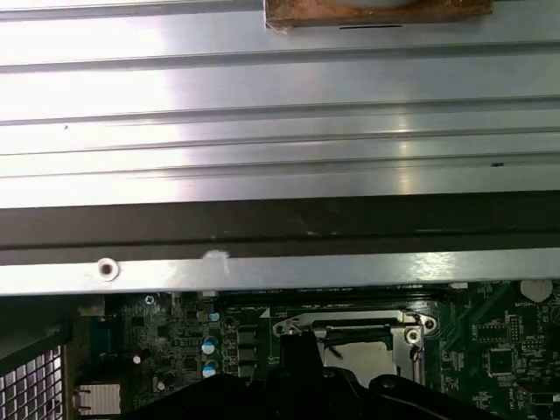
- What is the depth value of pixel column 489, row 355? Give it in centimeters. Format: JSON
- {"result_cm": 21.8}
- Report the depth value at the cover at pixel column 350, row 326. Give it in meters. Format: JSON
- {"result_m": 0.216}
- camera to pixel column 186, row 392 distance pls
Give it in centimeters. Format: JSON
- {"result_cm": 10.1}
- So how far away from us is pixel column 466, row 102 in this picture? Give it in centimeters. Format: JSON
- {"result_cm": 25.0}
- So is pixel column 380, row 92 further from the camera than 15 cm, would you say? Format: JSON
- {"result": true}
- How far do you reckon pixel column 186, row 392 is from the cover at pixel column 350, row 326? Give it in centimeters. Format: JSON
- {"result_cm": 13.6}
